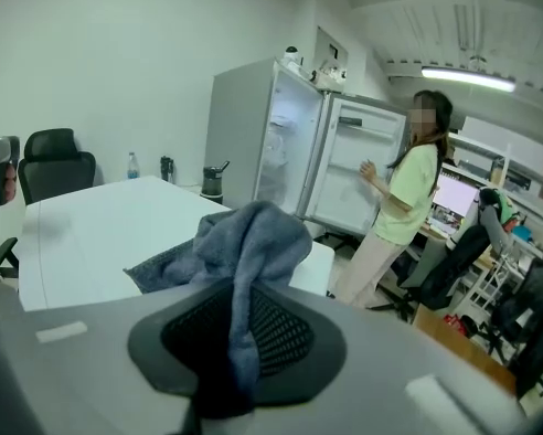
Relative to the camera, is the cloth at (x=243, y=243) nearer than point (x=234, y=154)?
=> Yes.
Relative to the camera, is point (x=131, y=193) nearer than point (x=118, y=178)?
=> Yes.
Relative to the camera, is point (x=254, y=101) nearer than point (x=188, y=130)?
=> Yes.
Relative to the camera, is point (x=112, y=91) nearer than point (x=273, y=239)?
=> No.
